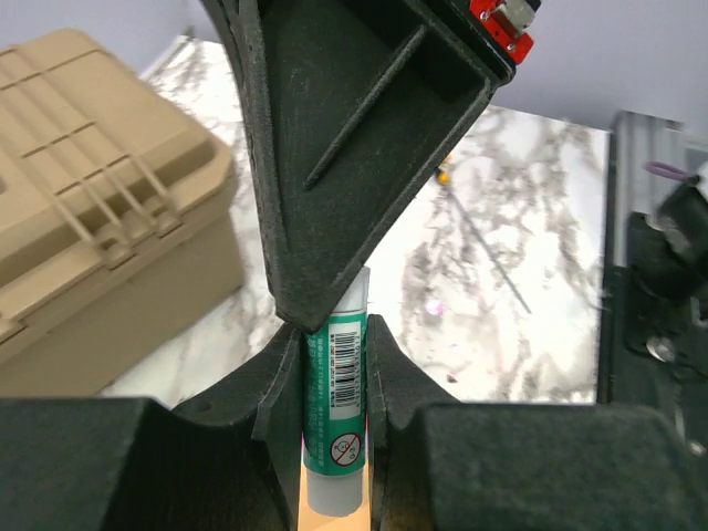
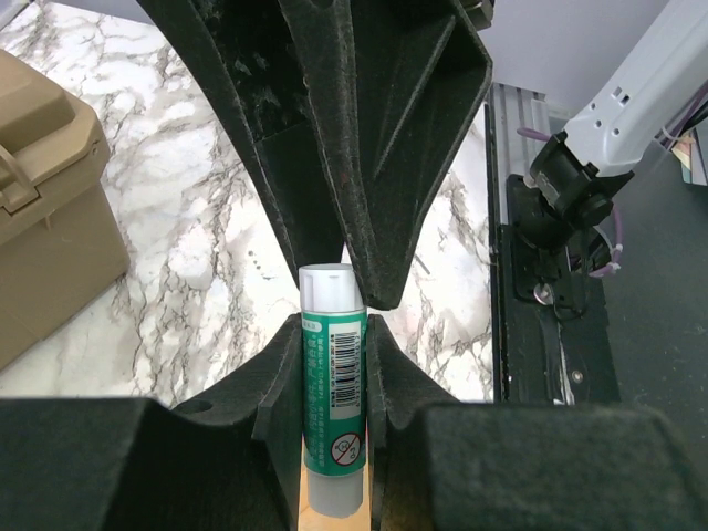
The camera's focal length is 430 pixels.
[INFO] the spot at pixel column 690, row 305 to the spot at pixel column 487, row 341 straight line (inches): 11.2
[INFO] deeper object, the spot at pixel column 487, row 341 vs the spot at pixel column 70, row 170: spot at pixel column 487, row 341
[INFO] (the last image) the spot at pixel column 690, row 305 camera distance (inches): 21.0
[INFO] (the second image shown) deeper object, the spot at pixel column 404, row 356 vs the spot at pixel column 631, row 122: spot at pixel column 631, row 122
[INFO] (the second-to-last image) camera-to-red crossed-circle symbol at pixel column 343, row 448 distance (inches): 1.8
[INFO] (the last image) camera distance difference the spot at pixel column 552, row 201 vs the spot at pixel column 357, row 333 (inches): 13.2
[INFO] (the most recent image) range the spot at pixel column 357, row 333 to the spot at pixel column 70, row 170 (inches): 10.2
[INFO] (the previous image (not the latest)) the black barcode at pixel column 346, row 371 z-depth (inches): 3.8
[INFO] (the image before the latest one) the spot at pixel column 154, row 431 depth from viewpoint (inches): 1.3
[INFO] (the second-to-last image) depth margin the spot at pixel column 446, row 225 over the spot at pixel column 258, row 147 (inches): 17.1
